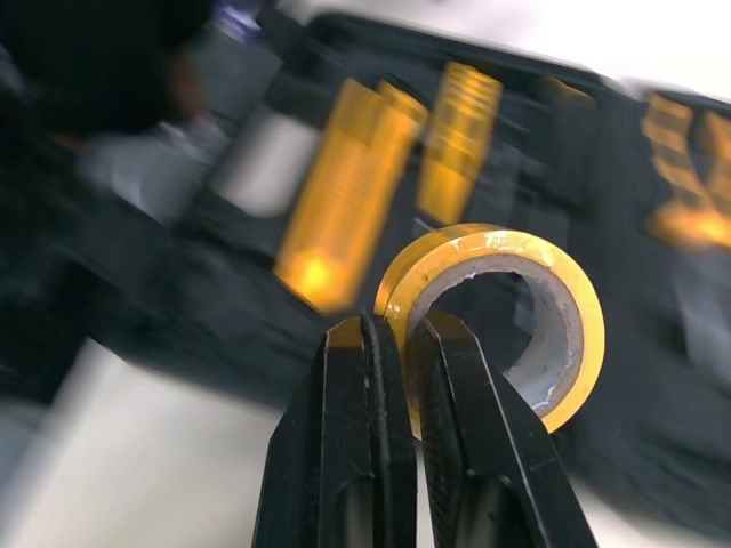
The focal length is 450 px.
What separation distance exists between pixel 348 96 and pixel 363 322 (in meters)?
0.18

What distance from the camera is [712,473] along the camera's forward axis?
146mm

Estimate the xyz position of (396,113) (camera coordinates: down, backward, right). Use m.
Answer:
(-0.085, -0.231, 0.015)

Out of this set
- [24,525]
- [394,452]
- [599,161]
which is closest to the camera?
[394,452]

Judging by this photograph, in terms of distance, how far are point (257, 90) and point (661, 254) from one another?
205 millimetres

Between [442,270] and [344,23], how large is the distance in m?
0.23

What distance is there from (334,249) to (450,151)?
0.08 m

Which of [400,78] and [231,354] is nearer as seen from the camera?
[231,354]

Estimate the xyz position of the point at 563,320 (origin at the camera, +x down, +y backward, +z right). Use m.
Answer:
(0.009, -0.093, 0.041)

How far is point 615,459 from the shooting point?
0.482 ft

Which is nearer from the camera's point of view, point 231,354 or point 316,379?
point 316,379

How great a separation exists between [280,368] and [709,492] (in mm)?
150

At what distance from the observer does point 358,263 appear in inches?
7.47

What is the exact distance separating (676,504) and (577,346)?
0.313ft

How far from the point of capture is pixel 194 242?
0.604ft

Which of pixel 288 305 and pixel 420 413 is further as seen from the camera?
pixel 288 305

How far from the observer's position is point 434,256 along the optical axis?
0.09m

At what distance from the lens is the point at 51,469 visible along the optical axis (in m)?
0.15

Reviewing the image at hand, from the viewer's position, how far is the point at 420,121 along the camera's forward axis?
0.23 m

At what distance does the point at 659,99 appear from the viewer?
0.24m

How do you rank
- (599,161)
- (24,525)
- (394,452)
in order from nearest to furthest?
(394,452) → (24,525) → (599,161)

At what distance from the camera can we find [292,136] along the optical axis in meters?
0.22

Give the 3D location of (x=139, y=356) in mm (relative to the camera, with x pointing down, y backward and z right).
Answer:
(29, -164, -84)
